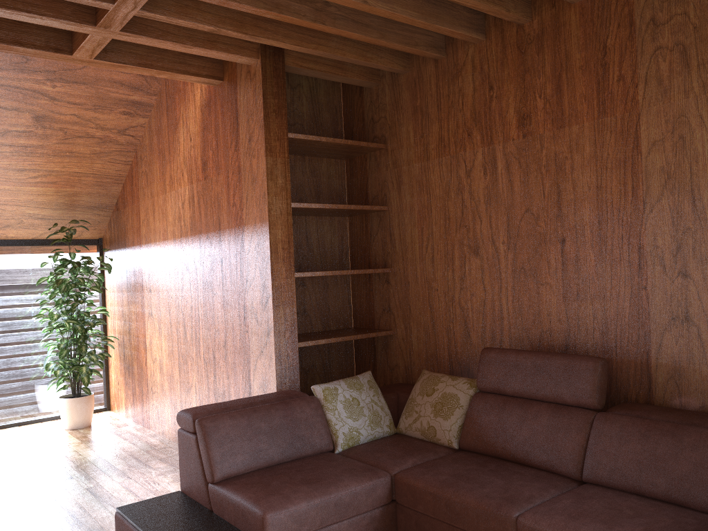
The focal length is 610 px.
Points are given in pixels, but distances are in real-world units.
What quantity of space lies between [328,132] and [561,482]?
2570 millimetres

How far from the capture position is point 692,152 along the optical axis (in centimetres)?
235

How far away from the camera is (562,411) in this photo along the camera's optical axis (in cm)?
251

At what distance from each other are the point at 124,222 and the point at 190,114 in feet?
5.04

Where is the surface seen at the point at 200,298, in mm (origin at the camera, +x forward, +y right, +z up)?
(3921, -1044, -187)

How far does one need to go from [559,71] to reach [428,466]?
6.07 ft

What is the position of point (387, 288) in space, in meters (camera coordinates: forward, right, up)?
(3.78, 0.14, -0.12)

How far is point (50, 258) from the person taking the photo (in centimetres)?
483

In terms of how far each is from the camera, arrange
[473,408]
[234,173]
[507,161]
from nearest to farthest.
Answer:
[473,408]
[507,161]
[234,173]

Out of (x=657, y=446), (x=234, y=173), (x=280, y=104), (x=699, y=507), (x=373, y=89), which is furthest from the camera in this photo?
(x=373, y=89)

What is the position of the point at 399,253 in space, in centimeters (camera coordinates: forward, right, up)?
(368, 21, 9)

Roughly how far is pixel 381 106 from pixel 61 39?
1765mm

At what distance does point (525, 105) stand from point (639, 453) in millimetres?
1640

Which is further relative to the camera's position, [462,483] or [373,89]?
[373,89]

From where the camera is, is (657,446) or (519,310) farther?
(519,310)

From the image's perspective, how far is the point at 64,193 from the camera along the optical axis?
4.87 metres

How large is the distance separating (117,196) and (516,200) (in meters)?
3.54

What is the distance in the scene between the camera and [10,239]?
16.8ft

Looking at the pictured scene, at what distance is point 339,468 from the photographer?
2.61 metres

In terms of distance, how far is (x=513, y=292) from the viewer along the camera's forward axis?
119 inches

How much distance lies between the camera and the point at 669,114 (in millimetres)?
2413

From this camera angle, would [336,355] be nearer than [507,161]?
No

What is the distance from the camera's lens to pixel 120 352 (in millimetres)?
5254
